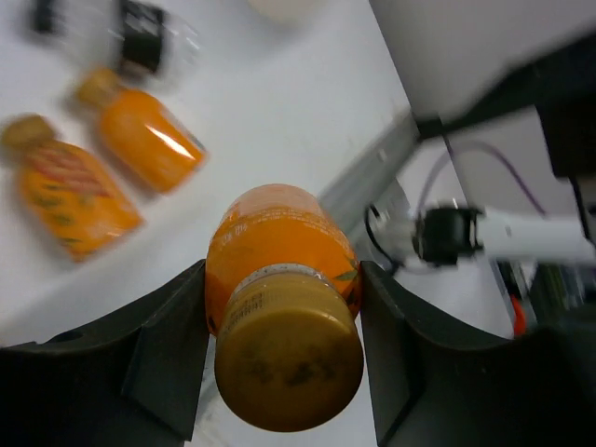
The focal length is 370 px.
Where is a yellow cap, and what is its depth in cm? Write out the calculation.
Position in the image: (291, 358)
Endpoints: (216, 352), (362, 352)
Apparent size = 362 − 216 = 146 px
True size ≈ 4.2 cm
Distance from the camera = focal length × true size / apparent size = 370 × 4.2 / 146 = 10.6 cm
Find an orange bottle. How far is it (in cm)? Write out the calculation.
Position in the image: (137, 128)
Endpoints: (113, 151), (160, 104)
Apparent size = √((160 − 113)² + (151 − 104)²) = 66 px
True size ≈ 5.9 cm
Distance from the camera = focal length × true size / apparent size = 370 × 5.9 / 66 = 33.1 cm
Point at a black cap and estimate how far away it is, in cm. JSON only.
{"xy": [42, 19], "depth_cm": 28.9}
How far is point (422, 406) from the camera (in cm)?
7.0
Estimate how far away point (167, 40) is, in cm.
32.4
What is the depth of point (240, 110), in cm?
44.3
